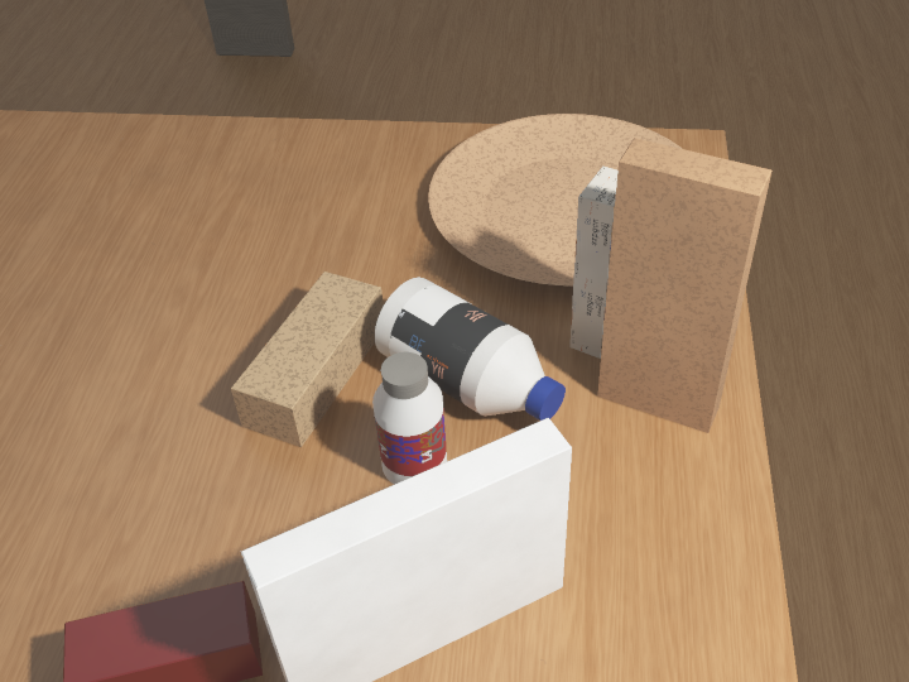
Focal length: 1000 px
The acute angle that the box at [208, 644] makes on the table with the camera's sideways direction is 14°.
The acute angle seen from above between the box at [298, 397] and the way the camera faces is 27°.
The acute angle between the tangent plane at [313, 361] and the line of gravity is 90°.
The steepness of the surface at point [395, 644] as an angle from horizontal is 90°.
